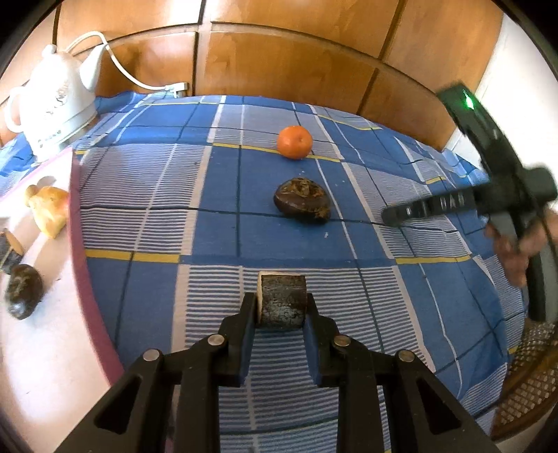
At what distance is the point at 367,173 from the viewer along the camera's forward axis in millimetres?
266

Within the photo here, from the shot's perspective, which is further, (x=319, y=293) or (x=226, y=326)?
(x=319, y=293)

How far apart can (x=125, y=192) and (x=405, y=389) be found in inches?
9.08

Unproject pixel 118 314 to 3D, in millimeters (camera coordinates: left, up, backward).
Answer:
(99, -45, -101)

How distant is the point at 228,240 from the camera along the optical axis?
155mm

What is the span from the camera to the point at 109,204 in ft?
0.482

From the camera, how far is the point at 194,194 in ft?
0.576

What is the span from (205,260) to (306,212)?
0.279 feet

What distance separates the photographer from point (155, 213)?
0.154m

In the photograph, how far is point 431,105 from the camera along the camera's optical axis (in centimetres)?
39.8

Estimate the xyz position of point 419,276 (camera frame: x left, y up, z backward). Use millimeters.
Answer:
(-138, -33, -174)

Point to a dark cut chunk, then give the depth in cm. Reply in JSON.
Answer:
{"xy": [281, 300], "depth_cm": 10.0}

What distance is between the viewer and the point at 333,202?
0.692ft

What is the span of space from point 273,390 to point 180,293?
81mm

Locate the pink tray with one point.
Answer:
(42, 348)

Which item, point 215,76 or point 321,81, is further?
point 321,81

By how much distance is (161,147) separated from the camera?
20.6cm

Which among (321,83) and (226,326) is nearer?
(226,326)

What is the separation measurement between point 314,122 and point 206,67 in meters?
0.254
